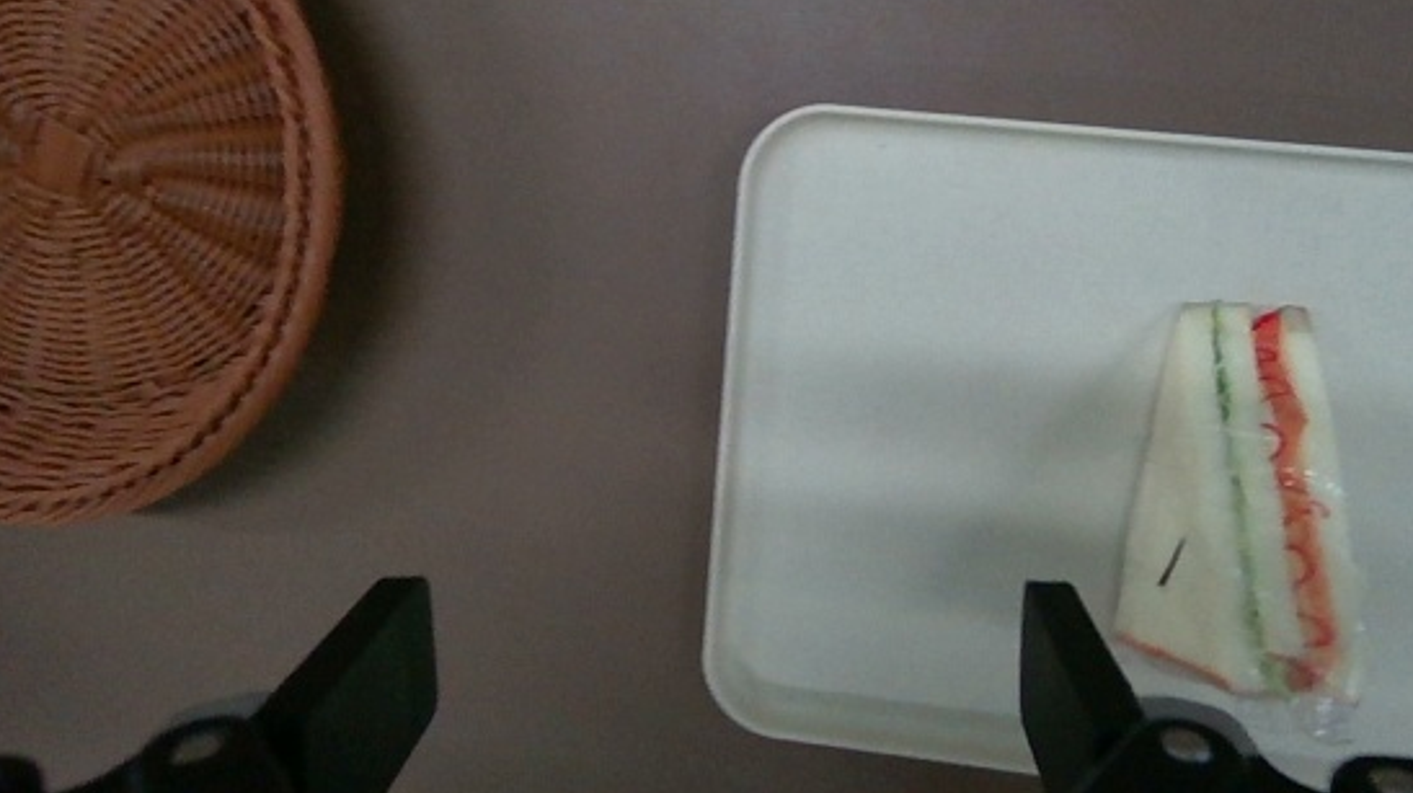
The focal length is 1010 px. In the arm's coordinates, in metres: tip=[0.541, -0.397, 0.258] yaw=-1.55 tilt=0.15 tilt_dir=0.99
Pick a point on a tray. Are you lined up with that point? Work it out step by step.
Tray: pixel (962, 285)
Where the gripper would land: (853, 350)
Gap right in the image: about 0.044 m
Gap up in the image: about 0.027 m
Image right, in the arm's axes = (cos(yaw), sin(yaw)) = (cos(-1.55), sin(-1.55)) = (0.021, -1.000)
Image up, in the arm's axes = (-sin(yaw), cos(yaw)) = (1.000, 0.021)
Move = gap right * image right + gap up * image up = 0.044 * (0.021, -1.000) + 0.027 * (1.000, 0.021) = (0.028, -0.043) m
New position = tip + move = (0.541, -0.397) + (0.028, -0.043) = (0.569, -0.440) m
Distance to move = sqrt(0.028^2 + (-0.043)^2) = 0.051 m
Lined up (within 0.02 m)? 0.051 >= 0.02, so no
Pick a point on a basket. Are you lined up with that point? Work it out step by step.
Basket: pixel (158, 140)
Where the gripper would land: (853, 350)
Gap right in the image: about -0.290 m
Gap up in the image: about 0.091 m
Image right, in the arm's axes = (cos(yaw), sin(yaw)) = (cos(-1.55), sin(-1.55)) = (0.021, -1.000)
Image up, in the arm's axes = (-sin(yaw), cos(yaw)) = (1.000, 0.021)
Move = gap right * image right + gap up * image up = -0.290 * (0.021, -1.000) + 0.091 * (1.000, 0.021) = (0.085, 0.292) m
New position = tip + move = (0.541, -0.397) + (0.085, 0.292) = (0.626, -0.105) m
Distance to move = sqrt(0.085^2 + 0.292^2) = 0.304 m
Lined up (within 0.02 m)? 0.304 >= 0.02, so no
